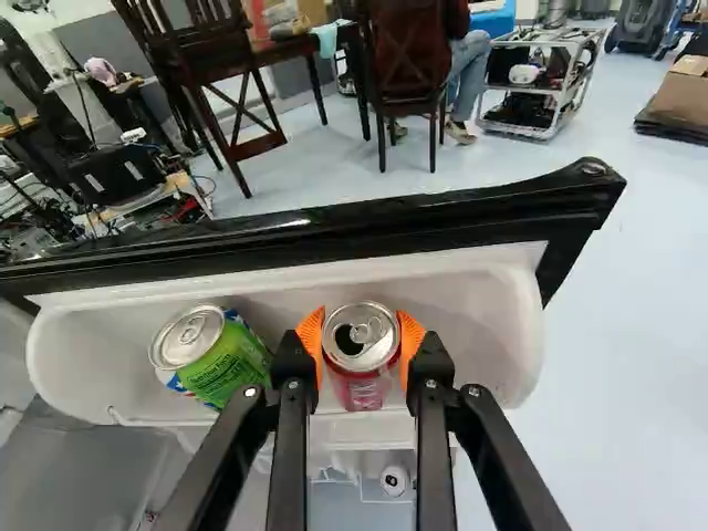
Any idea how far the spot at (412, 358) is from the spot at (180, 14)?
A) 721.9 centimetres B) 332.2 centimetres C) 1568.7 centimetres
B) 332.2 centimetres
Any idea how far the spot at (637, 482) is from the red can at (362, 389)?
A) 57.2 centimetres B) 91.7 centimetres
B) 91.7 centimetres
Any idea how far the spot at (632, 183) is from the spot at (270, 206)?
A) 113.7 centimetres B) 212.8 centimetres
B) 212.8 centimetres
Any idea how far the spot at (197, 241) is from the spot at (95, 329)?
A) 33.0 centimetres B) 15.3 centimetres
B) 15.3 centimetres
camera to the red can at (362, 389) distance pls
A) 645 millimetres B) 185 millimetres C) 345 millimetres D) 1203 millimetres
B) 185 millimetres
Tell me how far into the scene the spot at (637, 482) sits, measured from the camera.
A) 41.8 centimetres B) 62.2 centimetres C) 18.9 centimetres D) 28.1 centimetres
B) 62.2 centimetres
